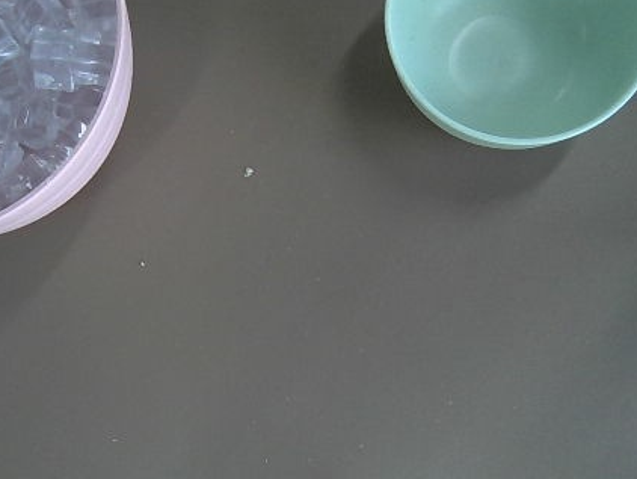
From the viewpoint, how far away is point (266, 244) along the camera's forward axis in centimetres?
40.4

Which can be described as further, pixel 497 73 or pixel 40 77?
pixel 497 73

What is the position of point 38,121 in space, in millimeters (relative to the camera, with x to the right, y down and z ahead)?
(-144, -61, 358)

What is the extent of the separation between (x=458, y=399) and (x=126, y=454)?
18.9cm

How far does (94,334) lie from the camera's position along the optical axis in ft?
1.307

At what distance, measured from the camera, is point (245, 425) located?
386 mm

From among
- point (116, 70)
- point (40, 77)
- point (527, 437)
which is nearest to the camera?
point (116, 70)

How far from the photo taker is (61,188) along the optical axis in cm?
33.4

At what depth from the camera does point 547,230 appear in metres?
0.399

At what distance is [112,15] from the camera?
34.8 centimetres

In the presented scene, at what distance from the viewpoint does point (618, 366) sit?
383mm

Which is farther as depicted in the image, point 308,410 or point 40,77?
point 308,410

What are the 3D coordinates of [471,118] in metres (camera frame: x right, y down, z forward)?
(0.085, -0.067, 0.397)

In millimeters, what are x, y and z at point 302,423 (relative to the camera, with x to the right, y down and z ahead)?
(-9, 103, 384)

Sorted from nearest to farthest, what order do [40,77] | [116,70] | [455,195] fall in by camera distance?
[116,70] < [40,77] < [455,195]

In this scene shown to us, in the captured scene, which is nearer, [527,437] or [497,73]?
[527,437]

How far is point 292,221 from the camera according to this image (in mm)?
405

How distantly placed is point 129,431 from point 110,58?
20.3 centimetres

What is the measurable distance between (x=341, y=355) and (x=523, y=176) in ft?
0.475

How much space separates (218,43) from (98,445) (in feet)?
0.811

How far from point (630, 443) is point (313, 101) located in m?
0.259

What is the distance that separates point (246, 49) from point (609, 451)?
1.005ft

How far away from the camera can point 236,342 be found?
394 mm
